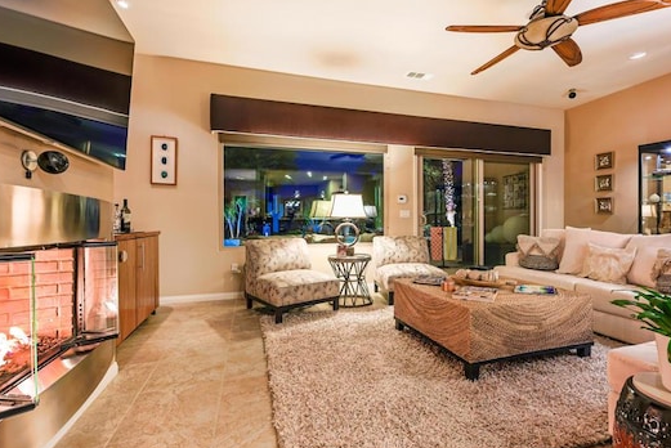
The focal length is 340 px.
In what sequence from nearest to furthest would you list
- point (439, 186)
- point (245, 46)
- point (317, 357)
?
point (317, 357) → point (245, 46) → point (439, 186)

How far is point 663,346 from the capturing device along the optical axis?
38.7 inches

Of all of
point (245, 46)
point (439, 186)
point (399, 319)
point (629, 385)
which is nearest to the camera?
point (629, 385)

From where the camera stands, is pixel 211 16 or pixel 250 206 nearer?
pixel 211 16

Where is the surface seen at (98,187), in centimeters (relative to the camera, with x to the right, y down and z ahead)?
(-147, -23, 220)

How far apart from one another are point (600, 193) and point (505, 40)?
10.0 feet

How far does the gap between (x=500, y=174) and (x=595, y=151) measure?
4.48ft

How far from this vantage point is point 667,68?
385 centimetres

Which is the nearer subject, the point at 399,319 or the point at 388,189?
the point at 399,319

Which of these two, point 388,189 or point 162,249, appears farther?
point 388,189

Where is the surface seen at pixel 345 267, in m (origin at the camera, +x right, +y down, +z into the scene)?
(0.14, 0.53, 4.20)

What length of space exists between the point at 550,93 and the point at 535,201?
1.69m

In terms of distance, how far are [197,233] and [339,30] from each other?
274cm

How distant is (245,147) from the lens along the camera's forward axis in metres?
4.33

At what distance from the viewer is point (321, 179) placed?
4.66m

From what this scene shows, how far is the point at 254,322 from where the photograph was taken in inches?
130

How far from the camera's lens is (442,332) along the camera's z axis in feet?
7.37

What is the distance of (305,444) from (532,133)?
5.53 m

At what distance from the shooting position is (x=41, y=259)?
1705 mm

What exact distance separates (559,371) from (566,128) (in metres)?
4.86

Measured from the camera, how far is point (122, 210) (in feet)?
11.7

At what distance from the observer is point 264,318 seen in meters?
3.37

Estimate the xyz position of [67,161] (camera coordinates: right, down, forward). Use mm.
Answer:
(-1300, -306, 1734)
